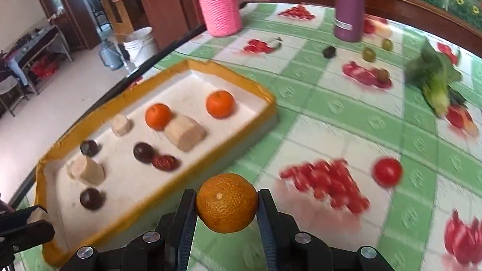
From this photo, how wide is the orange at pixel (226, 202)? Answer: 3.1 cm
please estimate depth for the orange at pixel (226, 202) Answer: 10.4 cm
